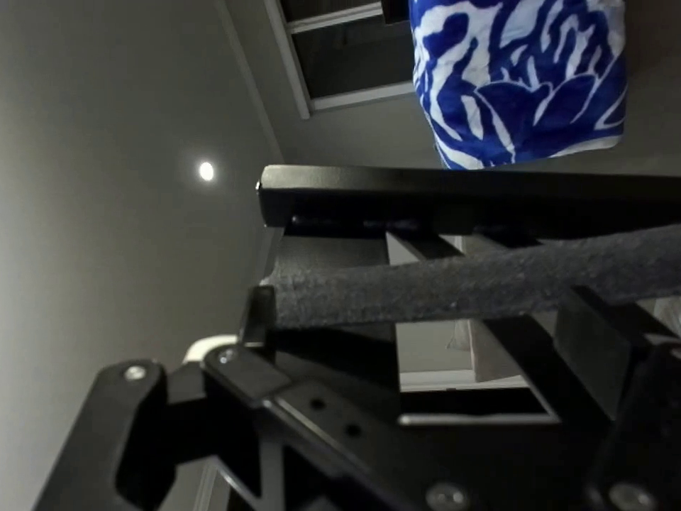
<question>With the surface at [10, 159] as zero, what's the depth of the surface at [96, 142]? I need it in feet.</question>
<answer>1.8</answer>
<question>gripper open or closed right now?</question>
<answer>Can't tell from this view.</answer>
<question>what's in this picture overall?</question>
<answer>A sideways indoor view with a black mechanical linkage in front, a dark frame with a fuzzy grey strip across it, a blue and white patterned fabric item, and a grey ceiling with a bright light.</answer>
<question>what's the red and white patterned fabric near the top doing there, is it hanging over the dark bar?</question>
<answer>The patterned fabric is blue and white, not red and white.</answer>
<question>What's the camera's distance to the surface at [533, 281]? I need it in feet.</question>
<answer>0.5</answer>
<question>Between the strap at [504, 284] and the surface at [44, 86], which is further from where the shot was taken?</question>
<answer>surface at [44, 86]</answer>
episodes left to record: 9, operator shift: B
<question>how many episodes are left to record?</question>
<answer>9 episodes</answer>
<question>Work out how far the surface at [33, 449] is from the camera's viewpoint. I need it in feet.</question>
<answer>6.7</answer>
